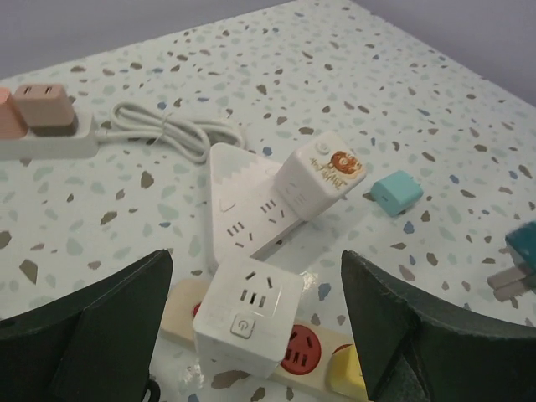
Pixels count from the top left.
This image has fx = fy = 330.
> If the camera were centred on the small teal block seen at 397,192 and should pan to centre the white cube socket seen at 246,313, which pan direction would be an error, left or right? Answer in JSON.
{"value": "right"}
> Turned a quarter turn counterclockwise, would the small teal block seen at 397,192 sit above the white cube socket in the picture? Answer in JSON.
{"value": "yes"}
